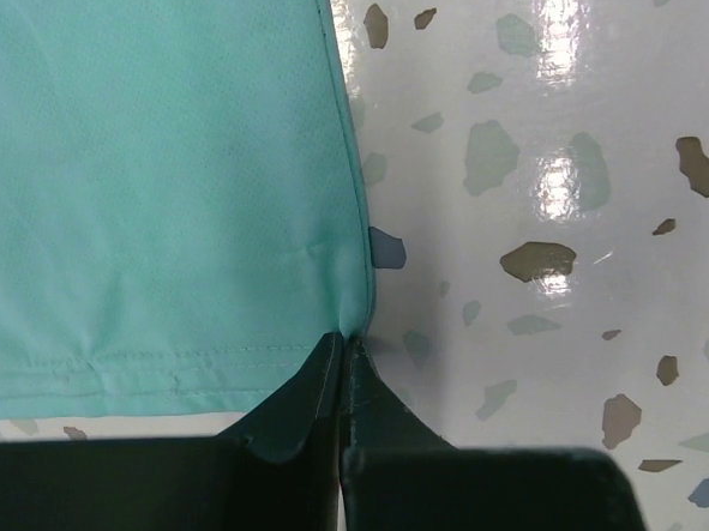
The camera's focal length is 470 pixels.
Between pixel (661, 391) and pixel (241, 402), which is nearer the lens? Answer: pixel (661, 391)
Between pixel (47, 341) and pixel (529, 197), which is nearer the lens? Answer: pixel (529, 197)
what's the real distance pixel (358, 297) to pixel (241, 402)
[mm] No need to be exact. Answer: ~61 mm
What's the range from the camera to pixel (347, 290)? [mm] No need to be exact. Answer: ~146 mm
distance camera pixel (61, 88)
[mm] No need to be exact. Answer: ~141 mm
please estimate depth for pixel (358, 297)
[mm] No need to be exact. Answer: ~146 mm
